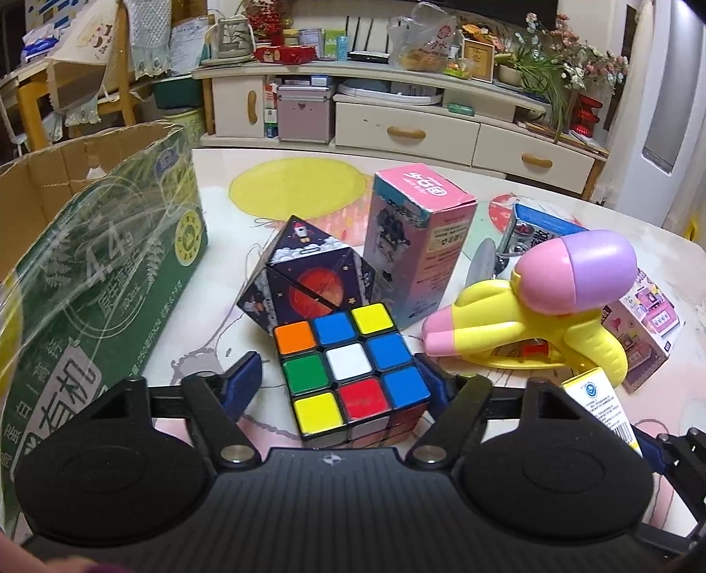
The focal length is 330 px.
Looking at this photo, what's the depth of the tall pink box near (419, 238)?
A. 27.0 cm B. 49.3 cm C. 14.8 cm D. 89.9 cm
C.

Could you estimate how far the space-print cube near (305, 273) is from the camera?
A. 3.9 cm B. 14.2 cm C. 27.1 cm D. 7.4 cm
B.

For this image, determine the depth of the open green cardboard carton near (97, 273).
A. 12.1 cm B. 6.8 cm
A.

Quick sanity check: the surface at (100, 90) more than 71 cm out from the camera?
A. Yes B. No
A.

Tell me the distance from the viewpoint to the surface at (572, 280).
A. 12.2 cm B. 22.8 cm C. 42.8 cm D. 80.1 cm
A.

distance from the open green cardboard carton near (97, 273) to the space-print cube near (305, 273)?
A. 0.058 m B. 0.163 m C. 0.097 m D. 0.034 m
C.

